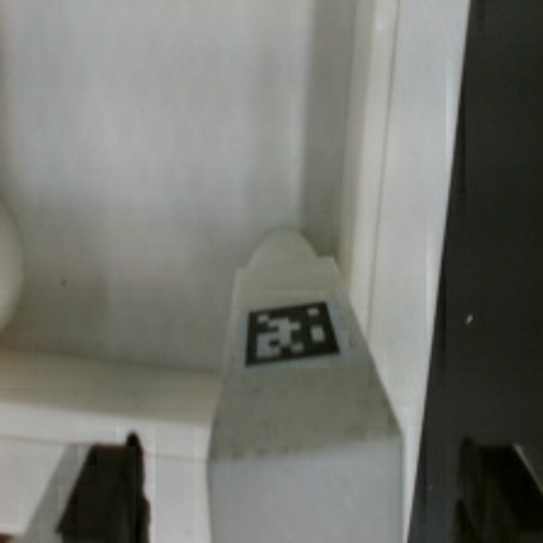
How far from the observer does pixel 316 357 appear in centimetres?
8.1

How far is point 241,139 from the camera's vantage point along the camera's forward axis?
0.475 feet

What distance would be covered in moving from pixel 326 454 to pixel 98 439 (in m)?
0.099

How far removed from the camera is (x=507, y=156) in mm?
152

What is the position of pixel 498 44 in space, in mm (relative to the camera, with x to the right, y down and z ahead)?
(84, -47, 146)

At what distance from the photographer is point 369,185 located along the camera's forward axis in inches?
4.83

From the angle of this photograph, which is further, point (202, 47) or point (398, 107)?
point (202, 47)

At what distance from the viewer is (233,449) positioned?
0.207 feet

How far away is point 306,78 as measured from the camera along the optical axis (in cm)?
14.3

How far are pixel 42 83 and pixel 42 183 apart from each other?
2.1 cm

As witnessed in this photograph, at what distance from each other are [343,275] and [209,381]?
5.7 cm

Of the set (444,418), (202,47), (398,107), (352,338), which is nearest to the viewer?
(352,338)

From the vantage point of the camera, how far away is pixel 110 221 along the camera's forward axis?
0.147 m

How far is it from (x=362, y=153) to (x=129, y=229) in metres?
0.089

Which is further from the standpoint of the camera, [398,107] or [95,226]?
[95,226]

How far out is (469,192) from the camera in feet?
0.502

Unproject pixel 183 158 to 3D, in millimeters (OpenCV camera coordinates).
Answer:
(-35, -23, 145)

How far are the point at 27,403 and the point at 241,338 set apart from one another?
0.282ft

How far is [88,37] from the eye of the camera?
0.452 feet

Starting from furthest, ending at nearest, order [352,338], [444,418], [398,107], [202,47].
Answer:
[444,418], [202,47], [398,107], [352,338]

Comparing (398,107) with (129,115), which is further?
(129,115)

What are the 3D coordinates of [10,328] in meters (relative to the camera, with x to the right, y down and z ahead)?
(-0.104, 0.014, 0.151)

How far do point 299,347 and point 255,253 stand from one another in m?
0.067
